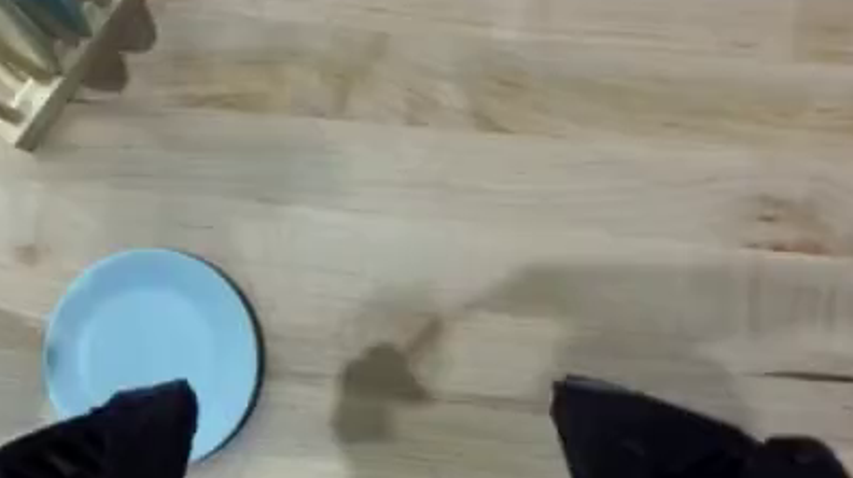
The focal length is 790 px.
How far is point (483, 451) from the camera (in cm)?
39.5
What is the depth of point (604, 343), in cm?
38.8
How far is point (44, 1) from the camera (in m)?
0.35
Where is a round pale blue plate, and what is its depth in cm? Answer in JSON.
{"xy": [151, 324], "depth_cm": 41.0}
